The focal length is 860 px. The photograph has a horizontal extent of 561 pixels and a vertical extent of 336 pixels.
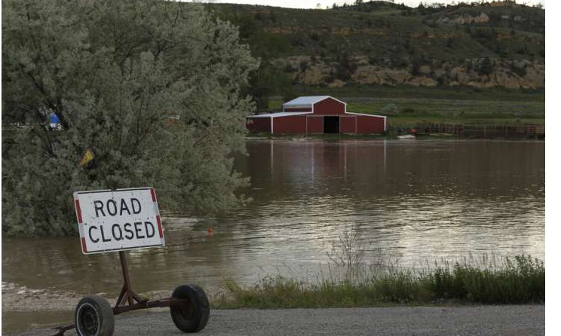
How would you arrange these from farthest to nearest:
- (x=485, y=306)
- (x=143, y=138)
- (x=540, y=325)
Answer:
(x=143, y=138), (x=485, y=306), (x=540, y=325)

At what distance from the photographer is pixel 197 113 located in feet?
85.5

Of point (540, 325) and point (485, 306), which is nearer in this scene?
point (540, 325)

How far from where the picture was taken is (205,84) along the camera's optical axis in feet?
85.1

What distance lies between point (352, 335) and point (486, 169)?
140 feet

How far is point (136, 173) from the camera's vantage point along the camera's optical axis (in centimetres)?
2274

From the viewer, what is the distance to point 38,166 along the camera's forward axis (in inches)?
934

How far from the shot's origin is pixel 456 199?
35523 mm

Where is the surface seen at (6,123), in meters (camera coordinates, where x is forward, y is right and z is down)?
(24.54, -7.83, -1.28)

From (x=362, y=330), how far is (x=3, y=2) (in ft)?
53.7

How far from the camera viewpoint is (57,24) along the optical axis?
76.1 ft

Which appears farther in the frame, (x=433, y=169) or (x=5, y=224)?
(x=433, y=169)

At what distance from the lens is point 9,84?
2354 cm

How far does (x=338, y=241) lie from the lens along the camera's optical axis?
77.7ft

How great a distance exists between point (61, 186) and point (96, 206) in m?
13.2

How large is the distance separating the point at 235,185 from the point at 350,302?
13570mm

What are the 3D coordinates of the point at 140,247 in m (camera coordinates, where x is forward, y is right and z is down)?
(10.78, -1.75, 1.00)

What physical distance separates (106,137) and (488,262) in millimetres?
10503

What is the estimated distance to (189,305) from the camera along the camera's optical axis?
11.0m

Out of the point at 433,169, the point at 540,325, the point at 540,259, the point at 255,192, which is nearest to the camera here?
the point at 540,325

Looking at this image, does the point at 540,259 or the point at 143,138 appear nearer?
the point at 540,259

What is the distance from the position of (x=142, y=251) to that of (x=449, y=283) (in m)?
10.7

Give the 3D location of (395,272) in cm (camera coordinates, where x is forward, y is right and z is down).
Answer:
(1748, 233, 212)
